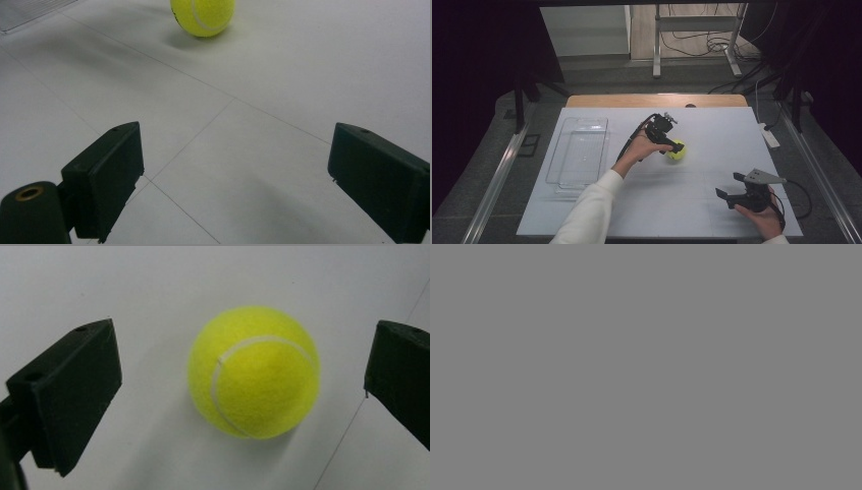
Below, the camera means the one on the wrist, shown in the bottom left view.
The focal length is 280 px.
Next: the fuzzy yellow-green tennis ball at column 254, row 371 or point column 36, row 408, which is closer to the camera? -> The nearer one is point column 36, row 408.
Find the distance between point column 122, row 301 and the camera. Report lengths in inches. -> Estimated at 7.3 in.
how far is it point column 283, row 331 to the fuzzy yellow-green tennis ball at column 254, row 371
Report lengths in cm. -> I'd say 2.4 cm.
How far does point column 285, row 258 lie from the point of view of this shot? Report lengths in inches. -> Point column 285, row 258 sits about 8.0 in away.
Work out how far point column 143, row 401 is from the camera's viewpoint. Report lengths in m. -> 0.168 m.
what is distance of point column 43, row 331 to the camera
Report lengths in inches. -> Somewhere near 7.0 in.
